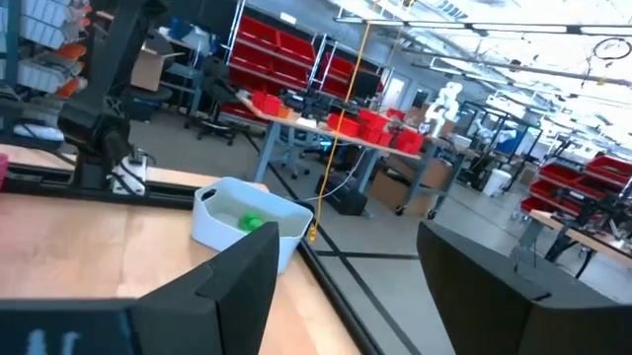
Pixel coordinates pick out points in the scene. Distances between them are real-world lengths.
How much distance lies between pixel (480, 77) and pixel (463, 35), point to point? approx. 70.6 cm
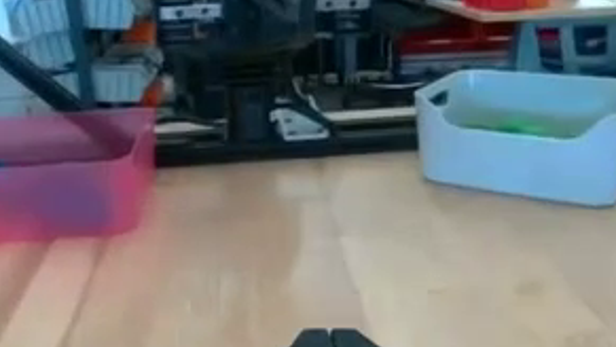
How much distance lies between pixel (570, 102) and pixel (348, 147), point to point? approx. 22.0 cm
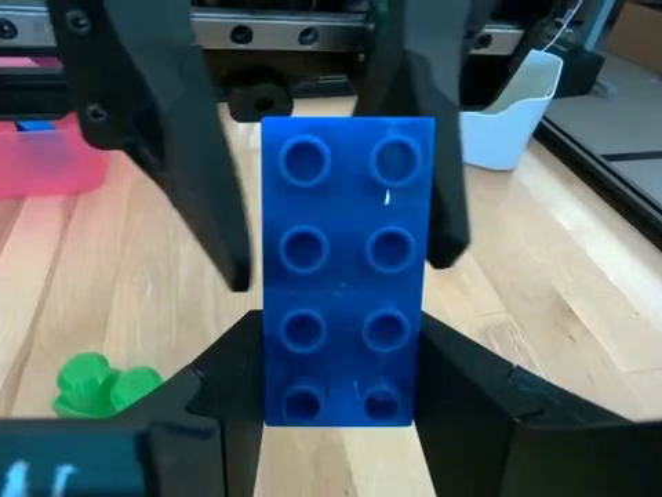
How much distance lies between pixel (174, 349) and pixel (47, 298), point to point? approx. 10.7 cm
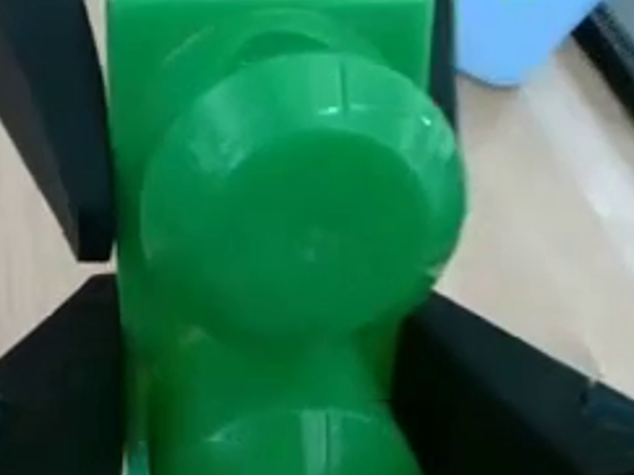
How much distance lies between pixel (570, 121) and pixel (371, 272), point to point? approx. 44.0 cm
